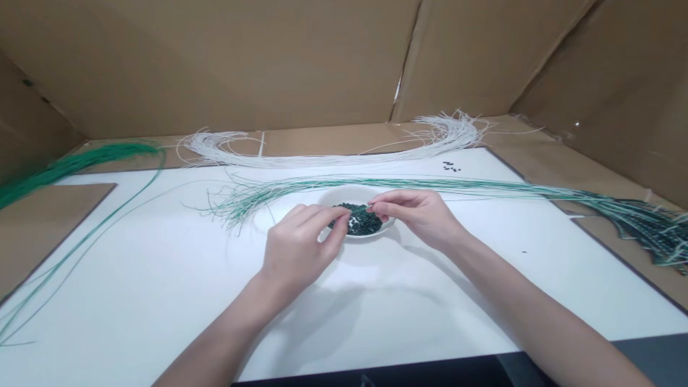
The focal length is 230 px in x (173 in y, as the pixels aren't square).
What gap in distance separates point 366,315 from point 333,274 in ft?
0.215

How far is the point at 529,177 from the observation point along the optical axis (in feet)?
1.520

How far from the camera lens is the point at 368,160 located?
486 millimetres

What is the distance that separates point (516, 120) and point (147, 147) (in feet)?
3.104

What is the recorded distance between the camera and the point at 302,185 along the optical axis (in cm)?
42.4

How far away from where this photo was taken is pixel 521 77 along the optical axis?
1.843ft

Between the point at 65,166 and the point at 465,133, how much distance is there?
88.5 cm

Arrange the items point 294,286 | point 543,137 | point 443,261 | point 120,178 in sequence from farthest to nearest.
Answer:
1. point 543,137
2. point 120,178
3. point 443,261
4. point 294,286

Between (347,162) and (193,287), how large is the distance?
0.364 metres

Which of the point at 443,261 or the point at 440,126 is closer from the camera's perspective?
the point at 443,261

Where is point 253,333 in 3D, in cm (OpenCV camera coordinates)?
(-7.8, 15.8, 20.7)

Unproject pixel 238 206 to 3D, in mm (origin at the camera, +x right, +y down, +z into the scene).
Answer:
(-171, 28, 362)

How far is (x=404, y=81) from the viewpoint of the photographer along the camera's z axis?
0.526m

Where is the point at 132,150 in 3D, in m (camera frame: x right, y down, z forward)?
(-0.486, -0.131, 0.475)

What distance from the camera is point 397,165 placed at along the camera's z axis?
478 mm

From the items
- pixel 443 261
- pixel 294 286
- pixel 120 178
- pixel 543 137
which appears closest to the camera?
pixel 294 286

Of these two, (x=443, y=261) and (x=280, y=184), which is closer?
(x=443, y=261)

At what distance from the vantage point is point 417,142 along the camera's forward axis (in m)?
0.539

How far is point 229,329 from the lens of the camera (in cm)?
20.0

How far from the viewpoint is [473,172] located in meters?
0.472

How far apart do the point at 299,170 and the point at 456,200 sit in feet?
0.966

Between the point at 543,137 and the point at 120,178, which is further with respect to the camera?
the point at 543,137

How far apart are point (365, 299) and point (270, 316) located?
121mm
